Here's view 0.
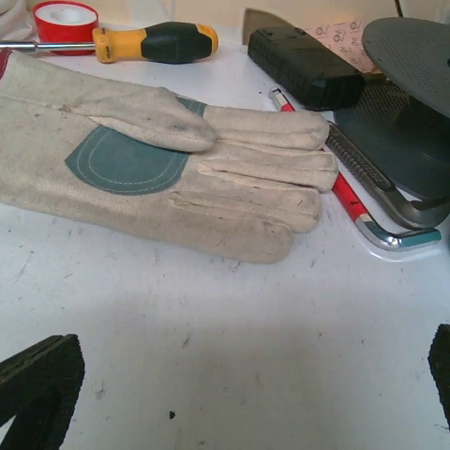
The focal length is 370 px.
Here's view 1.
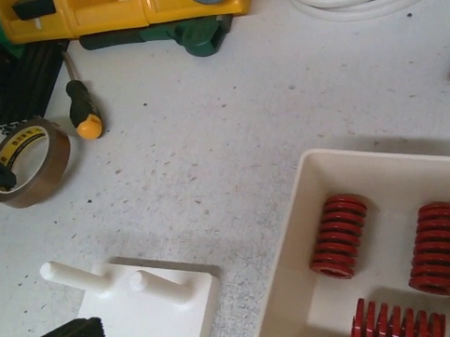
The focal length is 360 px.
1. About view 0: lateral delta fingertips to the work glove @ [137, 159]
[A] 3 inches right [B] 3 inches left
B
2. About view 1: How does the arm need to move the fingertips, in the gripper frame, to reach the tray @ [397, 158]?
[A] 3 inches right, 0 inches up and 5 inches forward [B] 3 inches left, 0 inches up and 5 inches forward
A
